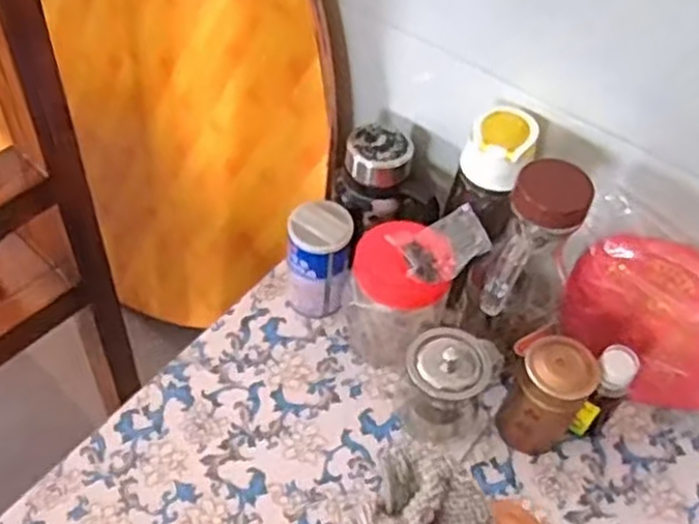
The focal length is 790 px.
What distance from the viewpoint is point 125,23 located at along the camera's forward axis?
0.968 metres

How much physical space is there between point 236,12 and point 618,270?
0.474m

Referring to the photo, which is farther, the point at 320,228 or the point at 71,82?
the point at 71,82

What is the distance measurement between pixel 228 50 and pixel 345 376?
38.6cm

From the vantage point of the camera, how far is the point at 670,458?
0.787m

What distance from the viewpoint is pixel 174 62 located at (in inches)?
37.85

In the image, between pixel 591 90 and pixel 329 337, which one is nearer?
pixel 591 90

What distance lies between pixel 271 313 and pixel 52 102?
0.315 meters

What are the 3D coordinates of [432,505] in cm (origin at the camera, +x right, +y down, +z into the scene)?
(3.2, 9.5, 30.8)

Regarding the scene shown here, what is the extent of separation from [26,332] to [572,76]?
710mm

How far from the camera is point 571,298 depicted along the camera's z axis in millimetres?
801

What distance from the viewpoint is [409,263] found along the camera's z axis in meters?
0.729

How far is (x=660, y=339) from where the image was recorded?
75.4 centimetres

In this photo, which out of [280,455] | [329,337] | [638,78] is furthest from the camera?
[329,337]

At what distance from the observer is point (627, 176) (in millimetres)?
721

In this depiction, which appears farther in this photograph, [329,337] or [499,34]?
[329,337]

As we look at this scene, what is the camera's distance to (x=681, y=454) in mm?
790

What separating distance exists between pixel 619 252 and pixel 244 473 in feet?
1.331

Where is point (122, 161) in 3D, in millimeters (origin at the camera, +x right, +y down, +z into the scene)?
(-344, -153, 1181)

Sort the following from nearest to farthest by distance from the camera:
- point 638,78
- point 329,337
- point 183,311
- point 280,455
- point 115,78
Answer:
point 638,78
point 280,455
point 329,337
point 115,78
point 183,311

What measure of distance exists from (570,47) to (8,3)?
1.618 ft

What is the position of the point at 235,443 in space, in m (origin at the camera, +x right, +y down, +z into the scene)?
(-0.111, 0.177, 0.761)

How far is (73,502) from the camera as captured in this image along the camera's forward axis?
0.710 metres
